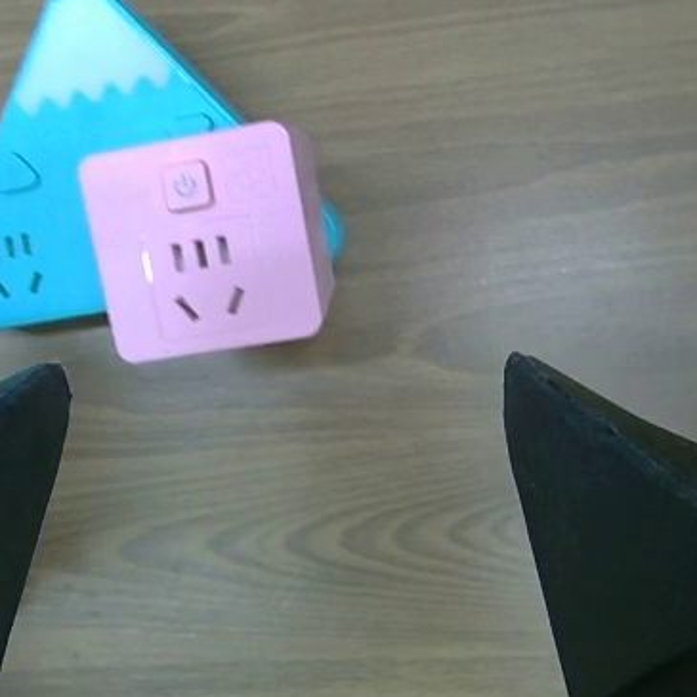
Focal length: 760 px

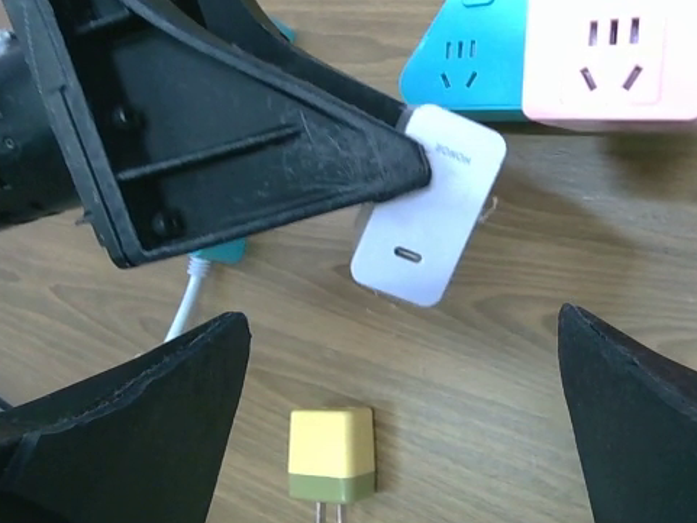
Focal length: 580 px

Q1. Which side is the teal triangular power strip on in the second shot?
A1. Right

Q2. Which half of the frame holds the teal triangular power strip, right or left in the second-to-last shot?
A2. Left

